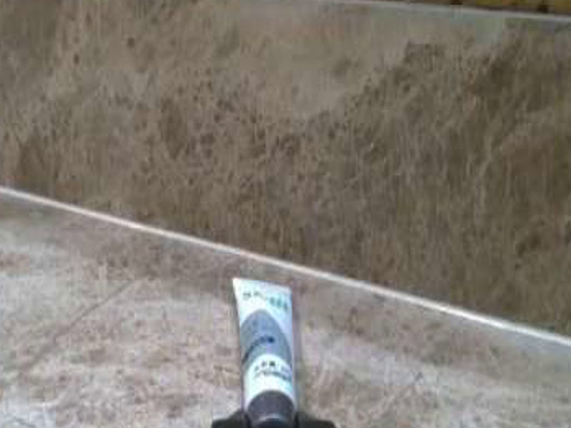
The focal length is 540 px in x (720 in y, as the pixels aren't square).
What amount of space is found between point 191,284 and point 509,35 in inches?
7.66

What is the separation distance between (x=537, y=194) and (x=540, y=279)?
3.5cm

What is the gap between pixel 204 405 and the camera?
23.2 cm

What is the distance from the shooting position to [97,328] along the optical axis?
0.895 feet

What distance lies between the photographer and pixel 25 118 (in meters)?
0.387

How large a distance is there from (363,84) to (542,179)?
0.098 metres

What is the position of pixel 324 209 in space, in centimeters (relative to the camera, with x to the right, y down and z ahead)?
(2.2, -0.2, 32.4)

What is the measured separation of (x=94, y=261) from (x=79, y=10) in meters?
0.126

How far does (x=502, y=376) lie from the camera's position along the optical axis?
266mm

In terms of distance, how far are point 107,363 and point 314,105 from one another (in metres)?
0.156

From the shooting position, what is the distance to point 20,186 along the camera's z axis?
40.3cm

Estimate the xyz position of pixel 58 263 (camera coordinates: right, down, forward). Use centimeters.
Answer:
(-14.4, 2.3, 32.5)

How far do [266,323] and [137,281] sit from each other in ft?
0.336

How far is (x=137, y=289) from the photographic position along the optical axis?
0.305 meters

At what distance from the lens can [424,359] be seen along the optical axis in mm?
271

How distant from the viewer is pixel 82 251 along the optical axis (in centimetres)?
33.7

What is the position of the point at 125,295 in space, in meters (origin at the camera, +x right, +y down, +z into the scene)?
(-0.093, 0.036, 0.300)

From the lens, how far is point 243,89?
325 millimetres

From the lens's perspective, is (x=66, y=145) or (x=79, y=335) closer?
(x=79, y=335)
